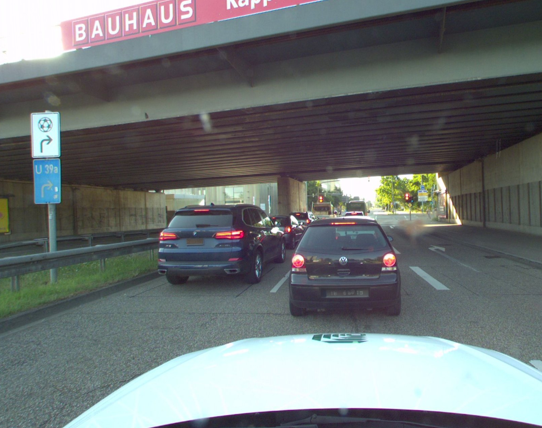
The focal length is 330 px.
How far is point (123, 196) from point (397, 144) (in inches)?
1279

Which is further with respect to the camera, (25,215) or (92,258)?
(25,215)

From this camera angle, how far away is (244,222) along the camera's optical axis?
7215 millimetres

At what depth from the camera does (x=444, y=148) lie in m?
18.6

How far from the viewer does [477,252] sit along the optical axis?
415 inches

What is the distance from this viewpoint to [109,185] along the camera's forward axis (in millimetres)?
40515

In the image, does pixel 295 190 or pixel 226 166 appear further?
pixel 295 190

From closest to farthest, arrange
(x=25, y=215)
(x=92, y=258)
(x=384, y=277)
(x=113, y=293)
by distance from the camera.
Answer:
(x=384, y=277)
(x=113, y=293)
(x=92, y=258)
(x=25, y=215)

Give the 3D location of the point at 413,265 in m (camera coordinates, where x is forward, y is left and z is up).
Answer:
(8.69, -4.05, -1.44)

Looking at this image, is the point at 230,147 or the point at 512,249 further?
the point at 230,147

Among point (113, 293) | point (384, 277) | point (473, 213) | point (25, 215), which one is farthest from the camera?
point (25, 215)

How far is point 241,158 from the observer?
70.2 ft

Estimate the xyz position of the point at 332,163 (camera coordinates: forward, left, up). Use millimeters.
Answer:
(23997, -4681, 3749)

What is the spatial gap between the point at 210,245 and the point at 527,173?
15.0m

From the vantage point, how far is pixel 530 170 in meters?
13.1

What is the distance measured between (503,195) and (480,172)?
387 centimetres

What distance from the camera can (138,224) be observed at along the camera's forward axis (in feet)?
138

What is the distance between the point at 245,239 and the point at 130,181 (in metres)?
30.2

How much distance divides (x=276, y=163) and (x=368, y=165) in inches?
297

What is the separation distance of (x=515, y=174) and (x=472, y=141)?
112 inches

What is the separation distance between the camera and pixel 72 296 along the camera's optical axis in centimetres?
646

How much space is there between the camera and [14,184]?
29.5 metres

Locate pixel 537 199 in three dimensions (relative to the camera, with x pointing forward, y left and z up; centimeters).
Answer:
(1259, -1185, 62)
